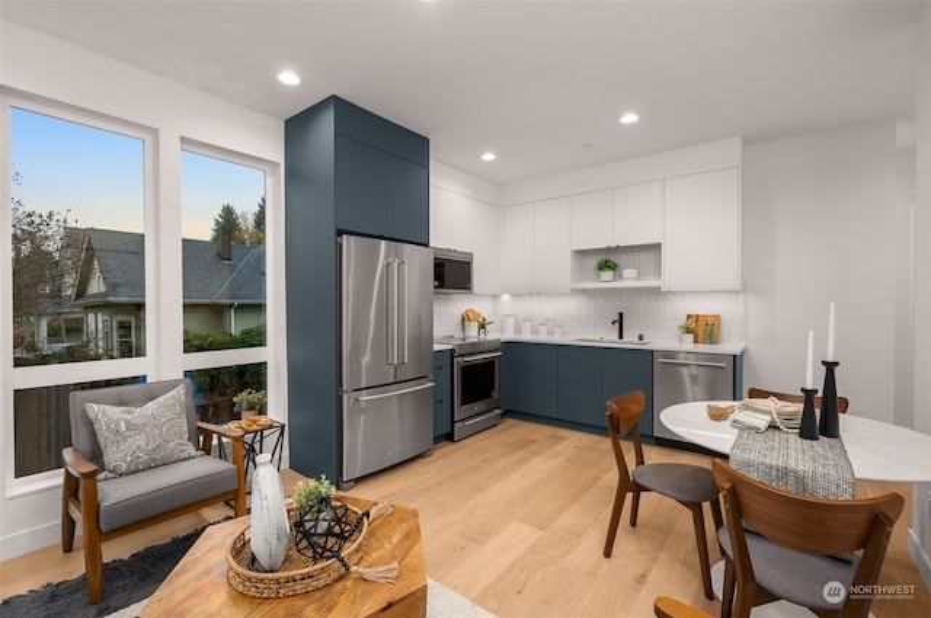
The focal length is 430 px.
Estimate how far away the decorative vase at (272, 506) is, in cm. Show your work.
Opposite edges: (269, 455), (269, 572)
True size ≈ 36.7 cm
Size in pixels = 572 - 455 = 117 px
Depth = focal length · true size / size in pixels = 430 · 36.7 / 117 = 134.9 cm
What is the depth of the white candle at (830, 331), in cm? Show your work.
Opposite edges: (832, 302), (830, 361)
True size ≈ 24.2 cm
Size in pixels = √((832 - 830)² + (361 - 302)²) = 59 px
Depth = focal length · true size / size in pixels = 430 · 24.2 / 59 = 176.4 cm
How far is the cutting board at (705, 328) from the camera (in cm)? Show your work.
Opposite edges: (686, 327), (721, 327)
True size ≈ 34.4 cm
Size in pixels = 721 - 686 = 35 px
Depth = focal length · true size / size in pixels = 430 · 34.4 / 35 = 422.6 cm
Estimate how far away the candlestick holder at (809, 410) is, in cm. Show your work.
Opposite edges: (808, 387), (808, 440)
True size ≈ 21.6 cm
Size in pixels = 440 - 387 = 53 px
Depth = focal length · true size / size in pixels = 430 · 21.6 / 53 = 175.2 cm
